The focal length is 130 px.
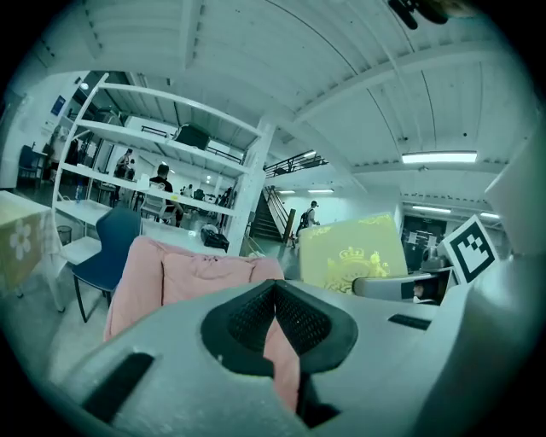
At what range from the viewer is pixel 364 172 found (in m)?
2.635

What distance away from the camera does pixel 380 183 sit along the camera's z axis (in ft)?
10.276

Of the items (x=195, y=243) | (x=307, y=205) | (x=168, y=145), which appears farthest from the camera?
(x=307, y=205)

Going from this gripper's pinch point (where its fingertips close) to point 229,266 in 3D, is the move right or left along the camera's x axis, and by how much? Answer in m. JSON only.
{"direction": "left", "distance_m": 0.192}

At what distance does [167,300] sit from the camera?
33.3 cm

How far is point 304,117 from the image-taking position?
5.514 feet

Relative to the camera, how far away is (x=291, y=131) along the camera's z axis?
6.768ft

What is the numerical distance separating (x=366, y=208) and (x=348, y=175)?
1.353 meters

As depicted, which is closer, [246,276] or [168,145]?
[246,276]

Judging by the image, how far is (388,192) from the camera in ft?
9.945

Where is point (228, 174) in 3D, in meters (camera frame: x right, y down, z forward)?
(-0.557, -0.522, 1.492)

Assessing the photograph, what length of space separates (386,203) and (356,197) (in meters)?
0.997

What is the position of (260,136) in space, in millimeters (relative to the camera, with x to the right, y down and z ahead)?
(-131, -817, 1174)

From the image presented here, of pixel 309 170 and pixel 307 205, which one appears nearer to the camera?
pixel 309 170

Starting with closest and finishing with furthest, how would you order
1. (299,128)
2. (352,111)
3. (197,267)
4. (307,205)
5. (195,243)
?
(197,267) < (195,243) < (352,111) < (299,128) < (307,205)

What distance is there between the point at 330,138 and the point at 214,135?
213.7 cm

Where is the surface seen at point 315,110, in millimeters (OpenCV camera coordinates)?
(593, -1523, 1486)

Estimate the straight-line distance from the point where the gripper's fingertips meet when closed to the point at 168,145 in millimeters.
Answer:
1268

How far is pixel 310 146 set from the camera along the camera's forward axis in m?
2.327

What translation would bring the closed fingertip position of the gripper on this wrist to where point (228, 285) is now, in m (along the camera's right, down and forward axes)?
(-0.191, 0.223, 0.358)

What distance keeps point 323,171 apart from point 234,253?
352.1cm

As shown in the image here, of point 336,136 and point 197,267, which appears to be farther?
point 336,136

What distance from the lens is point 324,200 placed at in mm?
4706

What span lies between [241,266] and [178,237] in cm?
97.3

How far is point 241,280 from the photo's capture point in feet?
1.684

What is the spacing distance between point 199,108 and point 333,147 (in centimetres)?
255.4

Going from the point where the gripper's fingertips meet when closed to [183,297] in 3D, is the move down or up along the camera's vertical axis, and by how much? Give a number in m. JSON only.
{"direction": "down", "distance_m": 0.236}
